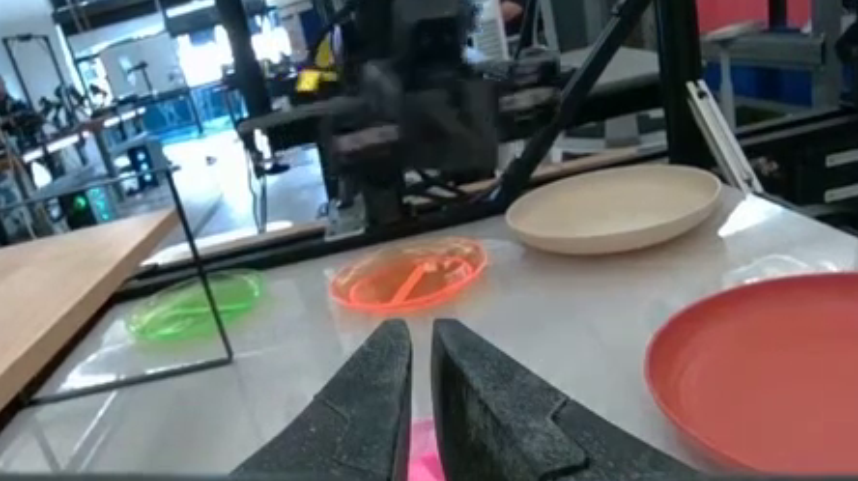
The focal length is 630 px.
<question>The red plate seen at column 812, row 369 left of the gripper? Write 1 for yes and 0 for no.</question>
<answer>0</answer>
<question>From the fingertips, how far forward (along the gripper axis) is the red plate seen at column 812, row 369? No need to be exact.</question>
<answer>approx. 212 mm</answer>
